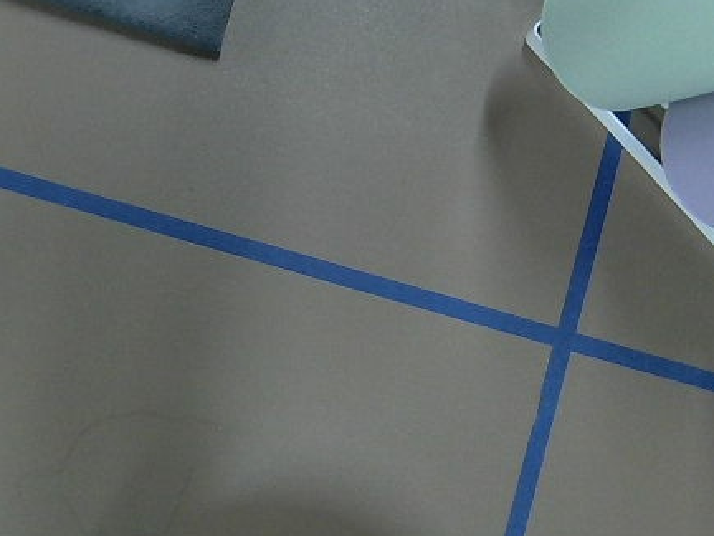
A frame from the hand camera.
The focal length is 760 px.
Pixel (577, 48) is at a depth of 30.8 cm.
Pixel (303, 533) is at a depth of 37.2 cm.
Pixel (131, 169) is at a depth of 36.4 cm.
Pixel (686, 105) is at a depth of 31.7 cm.
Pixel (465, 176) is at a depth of 38.3 cm.
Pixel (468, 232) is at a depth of 38.3 cm.
